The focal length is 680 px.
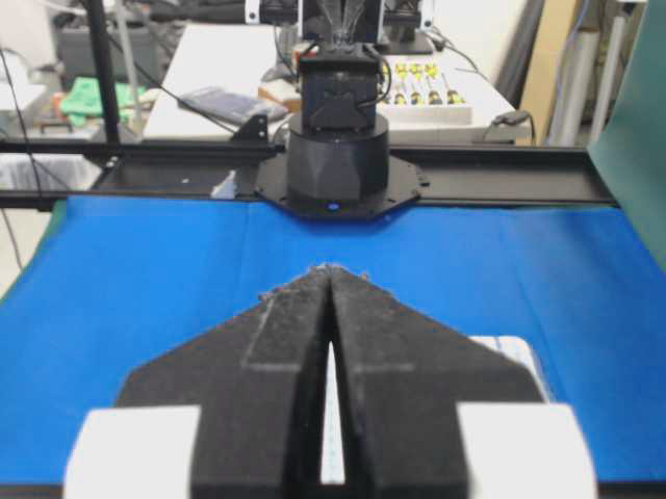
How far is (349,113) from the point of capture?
1.986ft

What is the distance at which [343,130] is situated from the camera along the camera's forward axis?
621 mm

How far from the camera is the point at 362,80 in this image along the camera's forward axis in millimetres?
585
